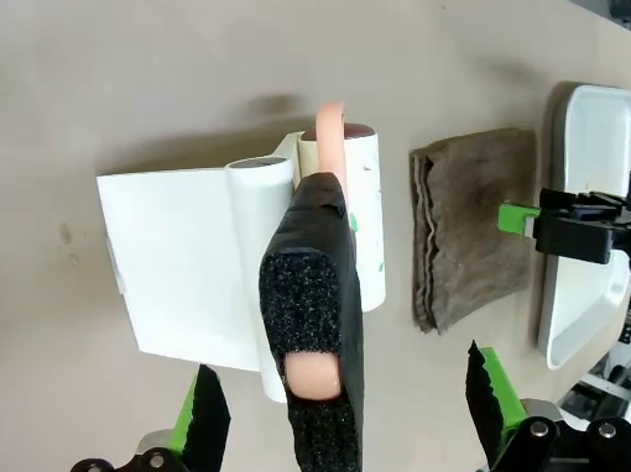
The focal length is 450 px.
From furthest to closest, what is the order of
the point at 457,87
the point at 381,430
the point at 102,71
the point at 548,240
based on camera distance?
the point at 381,430, the point at 457,87, the point at 548,240, the point at 102,71

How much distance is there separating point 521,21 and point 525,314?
331mm

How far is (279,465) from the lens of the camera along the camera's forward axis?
0.326 metres

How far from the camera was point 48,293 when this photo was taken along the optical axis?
0.209 m

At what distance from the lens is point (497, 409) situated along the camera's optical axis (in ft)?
0.342

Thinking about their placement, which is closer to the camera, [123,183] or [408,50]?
[123,183]

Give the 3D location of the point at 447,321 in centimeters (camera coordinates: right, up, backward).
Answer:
(11.6, -7.6, -37.8)

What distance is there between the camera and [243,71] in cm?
24.3

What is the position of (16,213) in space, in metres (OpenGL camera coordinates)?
(-0.152, 0.013, -0.192)

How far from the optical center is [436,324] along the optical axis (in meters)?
0.368

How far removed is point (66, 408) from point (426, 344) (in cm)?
30.1

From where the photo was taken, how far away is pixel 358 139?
22.3 cm

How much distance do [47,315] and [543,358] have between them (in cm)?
59.4

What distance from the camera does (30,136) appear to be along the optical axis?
188 millimetres

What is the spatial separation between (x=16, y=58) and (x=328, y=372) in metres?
0.204

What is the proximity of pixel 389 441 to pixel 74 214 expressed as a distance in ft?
1.131

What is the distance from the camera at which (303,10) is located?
0.253 metres

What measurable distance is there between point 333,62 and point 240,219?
154 millimetres

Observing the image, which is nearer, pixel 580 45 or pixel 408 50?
pixel 408 50

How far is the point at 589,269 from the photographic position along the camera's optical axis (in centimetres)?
58.6

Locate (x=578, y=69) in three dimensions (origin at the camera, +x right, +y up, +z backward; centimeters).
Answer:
(31.5, 20.6, -45.2)

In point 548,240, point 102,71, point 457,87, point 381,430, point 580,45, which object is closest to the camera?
point 102,71

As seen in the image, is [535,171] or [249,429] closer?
[249,429]
